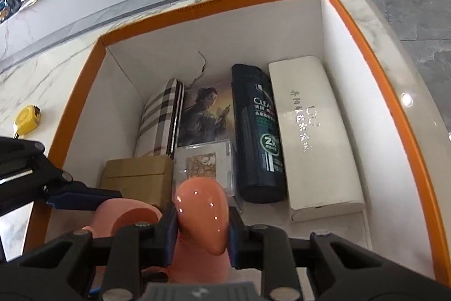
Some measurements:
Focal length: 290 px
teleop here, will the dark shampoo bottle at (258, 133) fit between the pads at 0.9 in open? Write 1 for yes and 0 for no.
0
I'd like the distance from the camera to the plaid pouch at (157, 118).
27.2 cm.
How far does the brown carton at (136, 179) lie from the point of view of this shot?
21.7 cm.
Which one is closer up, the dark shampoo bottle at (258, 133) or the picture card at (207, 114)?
The dark shampoo bottle.
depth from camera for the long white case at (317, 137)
22.0 cm.
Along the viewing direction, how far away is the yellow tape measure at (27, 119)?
41.3 cm.
